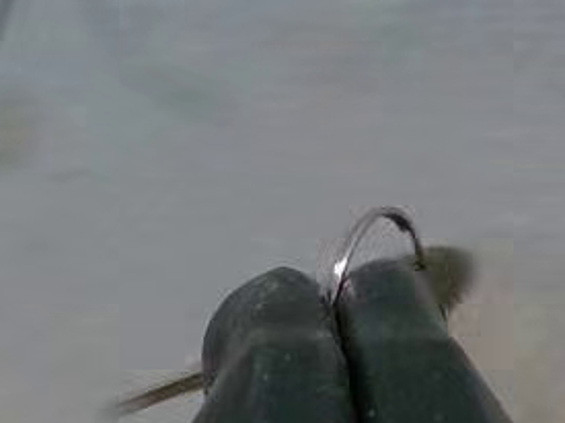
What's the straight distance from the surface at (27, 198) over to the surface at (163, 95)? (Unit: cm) About 5.6cm apart.
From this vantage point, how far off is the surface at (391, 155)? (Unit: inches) It's about 7.3in away.
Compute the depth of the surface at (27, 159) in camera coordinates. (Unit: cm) Its depth is about 22.5cm.
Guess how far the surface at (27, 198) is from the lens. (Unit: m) The camera is 0.230m from the surface at (27, 198).
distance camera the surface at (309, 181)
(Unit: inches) 7.7in, roughly.
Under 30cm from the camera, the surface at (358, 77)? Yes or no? Yes.
